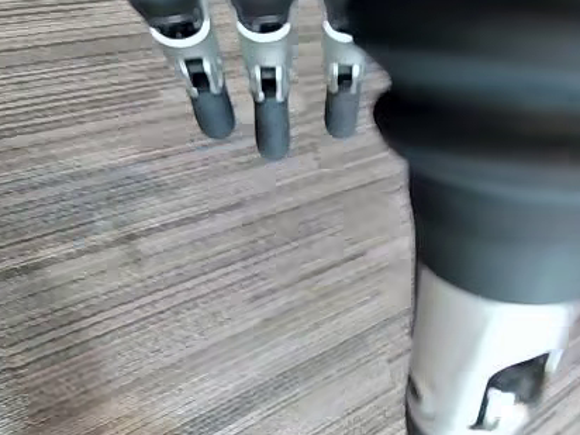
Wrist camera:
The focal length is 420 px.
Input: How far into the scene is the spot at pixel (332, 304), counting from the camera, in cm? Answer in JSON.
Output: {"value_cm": 66.4}
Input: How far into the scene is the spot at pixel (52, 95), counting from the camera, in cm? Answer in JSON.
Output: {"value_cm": 53.7}
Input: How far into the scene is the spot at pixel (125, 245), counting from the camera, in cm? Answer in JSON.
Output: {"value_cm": 55.5}
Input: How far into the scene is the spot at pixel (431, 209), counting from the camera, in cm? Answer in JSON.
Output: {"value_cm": 6.3}
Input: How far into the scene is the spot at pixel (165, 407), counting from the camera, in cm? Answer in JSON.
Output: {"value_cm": 56.1}
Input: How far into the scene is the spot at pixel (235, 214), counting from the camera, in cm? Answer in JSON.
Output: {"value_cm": 61.5}
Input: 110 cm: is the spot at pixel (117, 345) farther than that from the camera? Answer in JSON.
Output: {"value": false}
